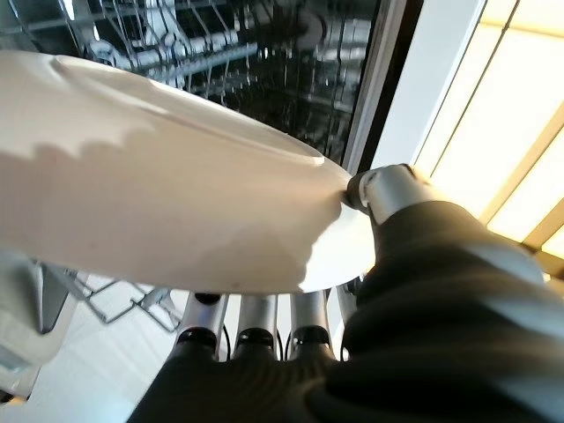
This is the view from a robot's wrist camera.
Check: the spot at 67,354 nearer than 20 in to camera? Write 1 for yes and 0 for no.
0
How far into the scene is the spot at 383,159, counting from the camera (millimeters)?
The camera is 333 mm from the spot at 383,159.
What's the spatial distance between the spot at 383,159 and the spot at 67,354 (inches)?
About 46 in.
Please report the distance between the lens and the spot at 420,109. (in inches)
Estimated at 11 in.
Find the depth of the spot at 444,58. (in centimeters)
26 cm from the camera.
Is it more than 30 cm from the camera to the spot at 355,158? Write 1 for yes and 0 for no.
1
